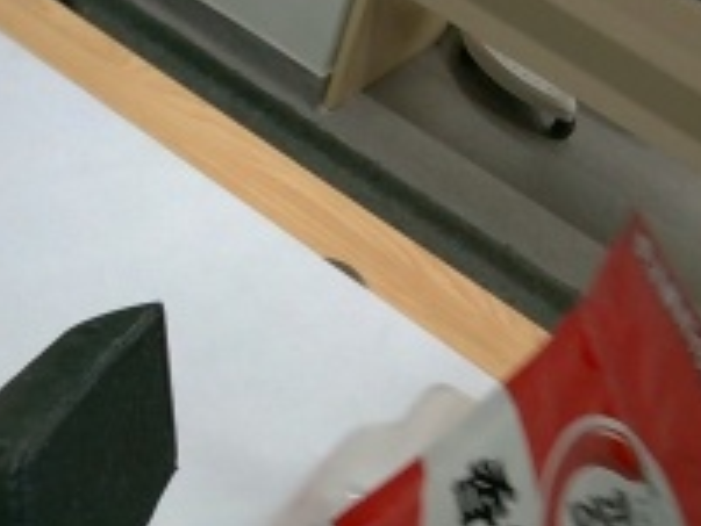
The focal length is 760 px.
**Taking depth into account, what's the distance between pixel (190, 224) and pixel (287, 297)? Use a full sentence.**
Between pixel (190, 224) and pixel (287, 297), the distance is 79 mm.

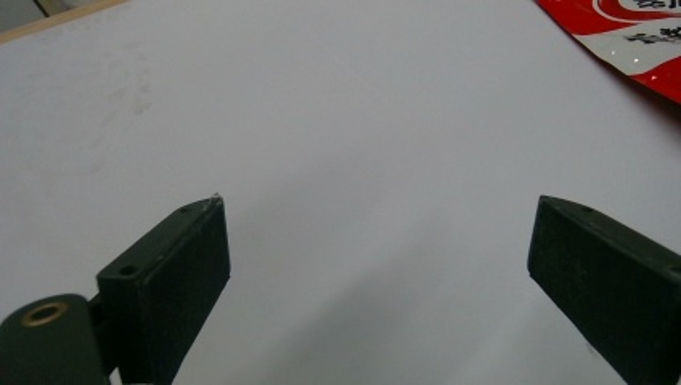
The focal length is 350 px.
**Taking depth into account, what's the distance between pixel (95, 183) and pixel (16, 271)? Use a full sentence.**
Between pixel (95, 183) and pixel (16, 271), the distance is 56 mm.

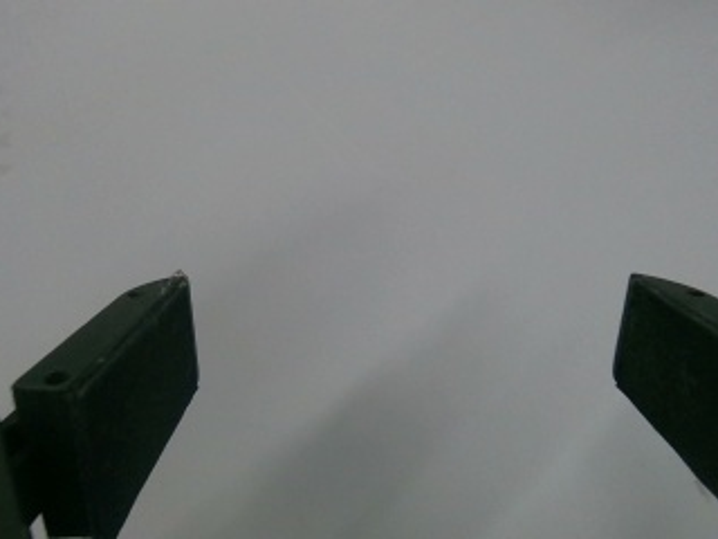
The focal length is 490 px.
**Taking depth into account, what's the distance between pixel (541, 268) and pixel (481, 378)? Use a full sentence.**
Between pixel (541, 268) and pixel (481, 378), the distance is 48 mm.

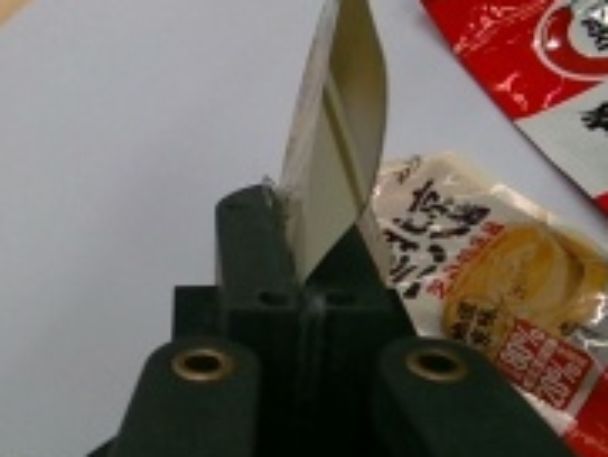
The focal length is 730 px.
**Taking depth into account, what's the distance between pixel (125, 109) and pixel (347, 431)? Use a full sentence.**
Between pixel (125, 109) and pixel (347, 431), the distance is 358 mm.

